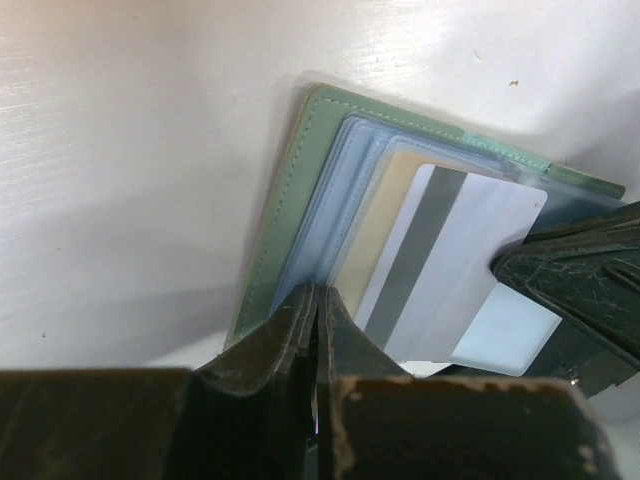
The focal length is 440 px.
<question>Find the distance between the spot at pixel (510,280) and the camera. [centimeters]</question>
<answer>around 15.7 centimeters</answer>
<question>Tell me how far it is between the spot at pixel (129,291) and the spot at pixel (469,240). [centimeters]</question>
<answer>around 11.4 centimeters</answer>
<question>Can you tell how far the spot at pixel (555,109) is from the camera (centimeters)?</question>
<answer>around 17.1 centimeters</answer>
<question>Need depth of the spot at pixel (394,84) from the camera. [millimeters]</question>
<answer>around 135 millimeters</answer>
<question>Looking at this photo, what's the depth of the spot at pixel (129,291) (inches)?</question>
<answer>around 5.1 inches</answer>
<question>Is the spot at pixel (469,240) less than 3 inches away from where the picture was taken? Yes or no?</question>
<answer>no</answer>
